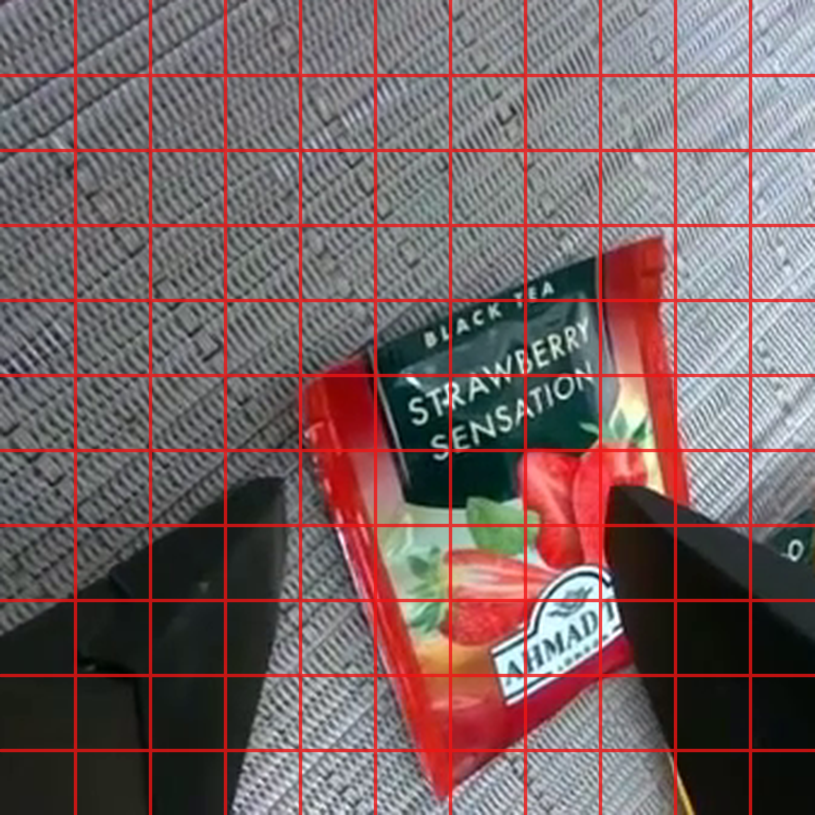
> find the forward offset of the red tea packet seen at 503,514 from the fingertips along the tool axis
12 millimeters
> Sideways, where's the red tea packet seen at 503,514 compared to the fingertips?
8 millimeters right
